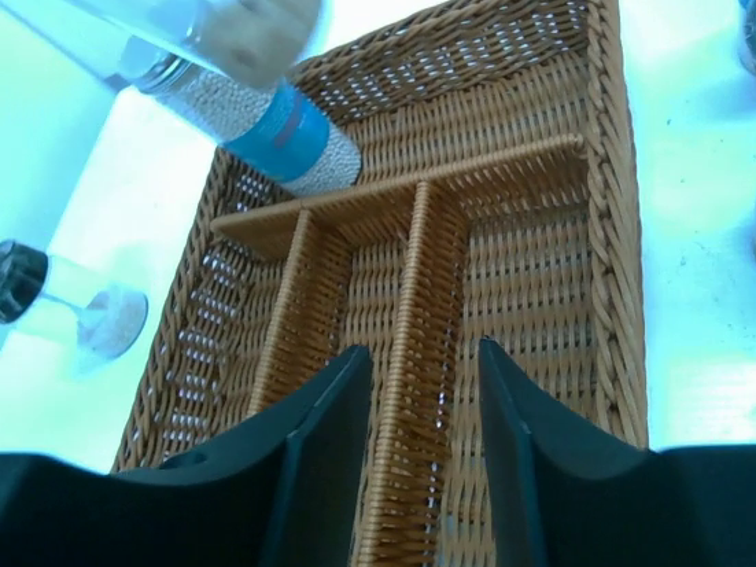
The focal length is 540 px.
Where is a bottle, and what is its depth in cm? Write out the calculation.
Position in the image: (59, 301)
Endpoints: (52, 340), (78, 265)
Size in pixels = sqrt((78 - 52)^2 + (340 - 265)^2) = 79 px
Actual size ≈ 6.3 cm
Depth = focal length * actual size / size in pixels = 540 * 6.3 / 79 = 43.1 cm
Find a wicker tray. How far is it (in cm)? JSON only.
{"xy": [489, 221], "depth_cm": 31.4}
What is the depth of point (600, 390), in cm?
19.6
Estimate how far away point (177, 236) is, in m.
0.500
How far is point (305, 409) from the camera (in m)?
0.100
